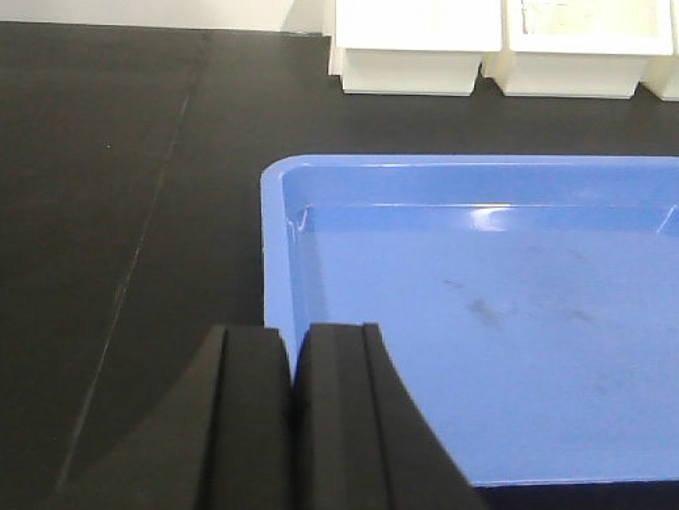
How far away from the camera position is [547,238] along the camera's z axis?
17.60 inches

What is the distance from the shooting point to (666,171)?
1.572ft

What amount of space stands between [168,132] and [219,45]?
23.5 centimetres

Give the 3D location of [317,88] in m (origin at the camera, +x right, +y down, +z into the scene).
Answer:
(-0.023, -0.170, 0.652)

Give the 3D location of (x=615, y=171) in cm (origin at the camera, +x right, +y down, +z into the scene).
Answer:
(19.5, -6.0, 47.5)

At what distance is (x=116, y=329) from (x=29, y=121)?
0.953 ft

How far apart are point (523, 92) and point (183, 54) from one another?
1.213ft

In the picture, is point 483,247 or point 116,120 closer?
point 483,247

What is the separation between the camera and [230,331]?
10.9 cm

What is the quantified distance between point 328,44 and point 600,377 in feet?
1.792

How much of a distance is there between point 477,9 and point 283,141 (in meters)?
0.242

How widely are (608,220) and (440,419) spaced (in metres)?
0.229

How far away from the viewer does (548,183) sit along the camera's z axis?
0.474m

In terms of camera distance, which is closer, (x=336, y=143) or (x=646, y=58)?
(x=336, y=143)

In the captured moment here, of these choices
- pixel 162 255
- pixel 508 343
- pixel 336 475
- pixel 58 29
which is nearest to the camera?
pixel 336 475

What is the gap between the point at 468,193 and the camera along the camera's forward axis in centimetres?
47.2

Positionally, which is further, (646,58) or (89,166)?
(646,58)

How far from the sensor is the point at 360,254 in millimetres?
421

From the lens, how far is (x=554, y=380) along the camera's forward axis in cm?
34.4

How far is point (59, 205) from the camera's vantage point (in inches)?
17.52

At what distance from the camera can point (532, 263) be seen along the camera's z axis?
42.4 centimetres

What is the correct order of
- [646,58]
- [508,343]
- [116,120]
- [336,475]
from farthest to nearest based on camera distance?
[646,58] → [116,120] → [508,343] → [336,475]

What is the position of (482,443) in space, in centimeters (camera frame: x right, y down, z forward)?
(6.5, 8.6, 31.1)
